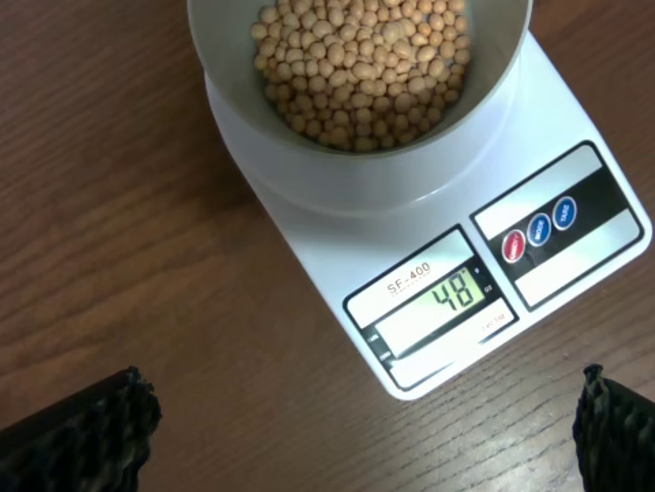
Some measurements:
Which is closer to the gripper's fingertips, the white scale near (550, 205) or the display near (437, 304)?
the display
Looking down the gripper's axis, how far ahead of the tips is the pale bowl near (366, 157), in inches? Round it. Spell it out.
three inches
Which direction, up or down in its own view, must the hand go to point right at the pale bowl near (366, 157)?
up
